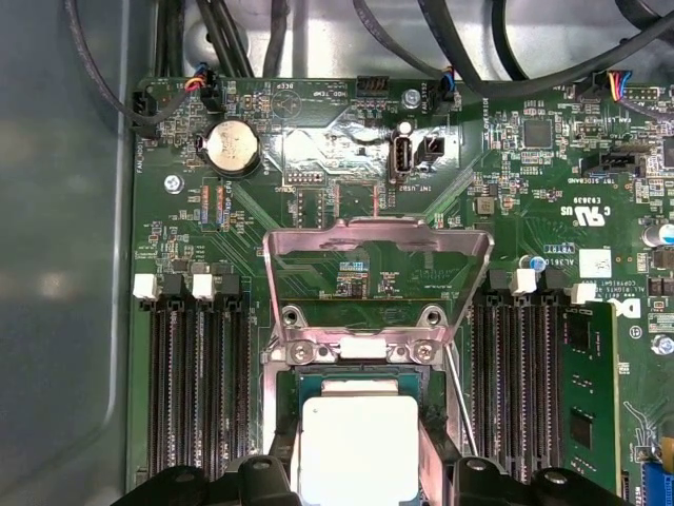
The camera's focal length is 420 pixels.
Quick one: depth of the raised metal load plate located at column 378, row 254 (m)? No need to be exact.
0.17 m
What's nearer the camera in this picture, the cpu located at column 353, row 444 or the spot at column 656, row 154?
The cpu located at column 353, row 444
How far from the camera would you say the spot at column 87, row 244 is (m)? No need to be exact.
0.14 m
